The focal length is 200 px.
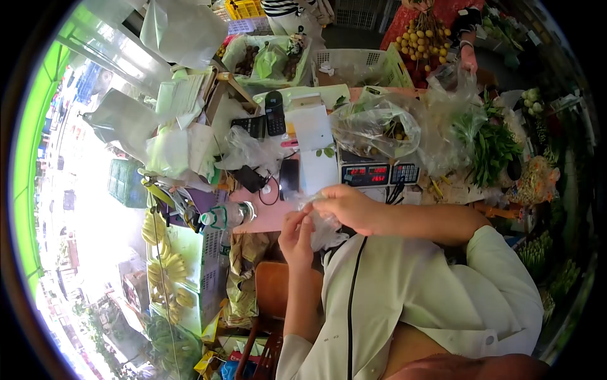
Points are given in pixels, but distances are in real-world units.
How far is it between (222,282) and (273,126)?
138.5 cm

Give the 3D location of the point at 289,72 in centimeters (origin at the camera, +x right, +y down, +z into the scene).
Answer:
(-11.5, -64.8, 91.4)

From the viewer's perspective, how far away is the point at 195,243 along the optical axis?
41.46 inches

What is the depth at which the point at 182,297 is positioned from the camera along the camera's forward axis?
1.015 m

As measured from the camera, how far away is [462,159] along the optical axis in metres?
0.630

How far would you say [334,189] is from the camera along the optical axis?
351 mm

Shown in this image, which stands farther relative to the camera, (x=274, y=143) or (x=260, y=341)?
(x=260, y=341)

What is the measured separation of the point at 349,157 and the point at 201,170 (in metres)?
0.523

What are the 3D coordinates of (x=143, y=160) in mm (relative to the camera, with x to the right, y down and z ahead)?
(-515, -95, 427)

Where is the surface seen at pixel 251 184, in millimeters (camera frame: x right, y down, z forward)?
(-221, -26, 704)

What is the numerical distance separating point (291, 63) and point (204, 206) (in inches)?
33.71

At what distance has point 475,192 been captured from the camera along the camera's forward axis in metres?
0.737

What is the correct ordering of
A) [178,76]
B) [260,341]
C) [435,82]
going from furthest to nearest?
1. [260,341]
2. [435,82]
3. [178,76]

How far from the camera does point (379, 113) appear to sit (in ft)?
1.288

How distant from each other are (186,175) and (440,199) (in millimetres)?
966

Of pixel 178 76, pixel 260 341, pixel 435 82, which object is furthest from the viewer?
pixel 260 341

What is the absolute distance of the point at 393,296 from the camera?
0.240 m

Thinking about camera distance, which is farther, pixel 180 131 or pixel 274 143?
pixel 274 143

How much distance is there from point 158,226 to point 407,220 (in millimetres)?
1457

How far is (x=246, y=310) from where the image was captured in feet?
3.388

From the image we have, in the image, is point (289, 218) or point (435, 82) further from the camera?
point (435, 82)

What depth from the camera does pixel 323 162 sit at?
0.744 m

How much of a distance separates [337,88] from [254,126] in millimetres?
422
